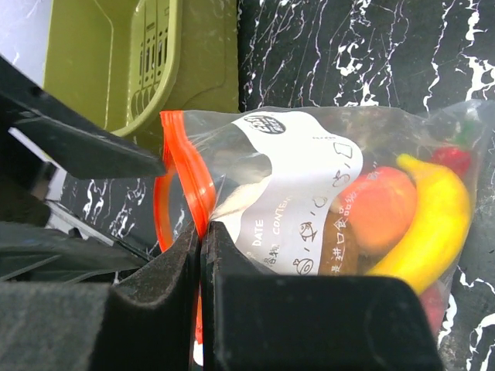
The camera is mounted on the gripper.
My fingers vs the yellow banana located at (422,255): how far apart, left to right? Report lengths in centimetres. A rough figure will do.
15 centimetres right
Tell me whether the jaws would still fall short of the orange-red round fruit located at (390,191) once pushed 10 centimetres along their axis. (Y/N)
N
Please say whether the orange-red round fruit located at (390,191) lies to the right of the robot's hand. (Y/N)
Y
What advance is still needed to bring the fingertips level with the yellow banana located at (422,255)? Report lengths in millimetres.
30 millimetres
